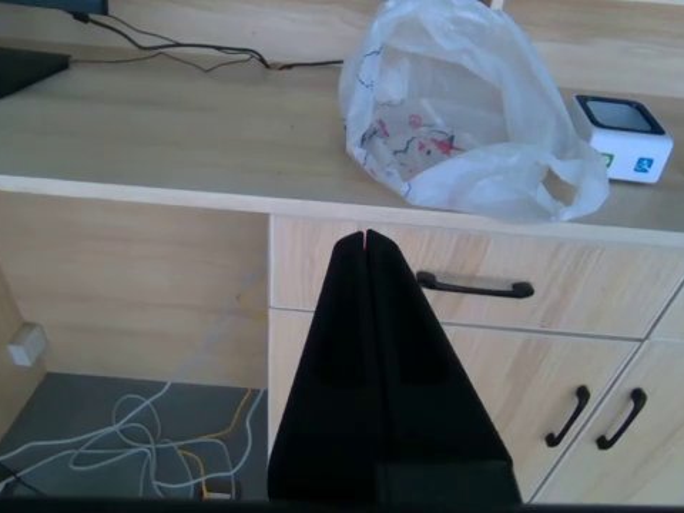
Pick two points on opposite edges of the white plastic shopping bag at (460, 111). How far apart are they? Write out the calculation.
Physical size ≈ 25.8 cm
Edges: (341, 111), (567, 111)
Size in the image = 567 − 341 = 226 px
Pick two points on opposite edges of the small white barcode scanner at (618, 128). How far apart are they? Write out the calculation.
Physical size ≈ 13.3 cm
Edges: (591, 95), (658, 179)
Size in the image = √((658 − 591)² + (179 − 95)²) = 107 px
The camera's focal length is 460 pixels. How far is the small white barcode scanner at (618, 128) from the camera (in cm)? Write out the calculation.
Depth = focal length × physical size ÷ size in the image = 460 × 13.3 ÷ 107 = 57.2 cm
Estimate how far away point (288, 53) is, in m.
0.853
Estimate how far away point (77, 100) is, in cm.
60.6
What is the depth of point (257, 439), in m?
1.308
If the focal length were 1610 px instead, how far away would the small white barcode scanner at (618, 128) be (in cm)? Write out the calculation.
Depth = focal length × physical size ÷ size in the image = 1610 × 13.3 ÷ 107 = 200.1 cm
